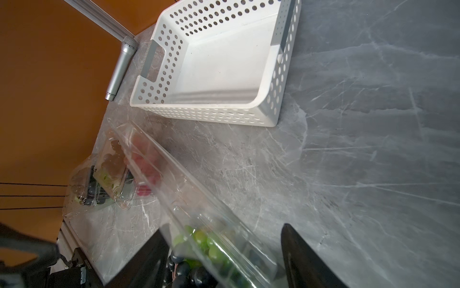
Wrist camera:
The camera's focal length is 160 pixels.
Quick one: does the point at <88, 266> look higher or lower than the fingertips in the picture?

lower

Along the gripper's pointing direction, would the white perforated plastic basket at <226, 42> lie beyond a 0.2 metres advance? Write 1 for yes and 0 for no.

1

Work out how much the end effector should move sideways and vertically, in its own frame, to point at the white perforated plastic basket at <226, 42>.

0.001 metres left / 0.108 metres up

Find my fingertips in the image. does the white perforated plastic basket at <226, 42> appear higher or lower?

higher

